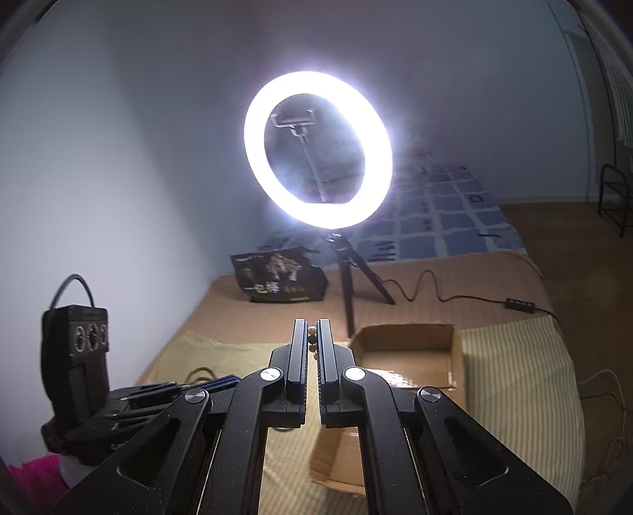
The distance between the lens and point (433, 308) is 44.1 centimeters.
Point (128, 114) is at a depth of 49.7 centimeters.
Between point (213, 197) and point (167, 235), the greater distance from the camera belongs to point (213, 197).
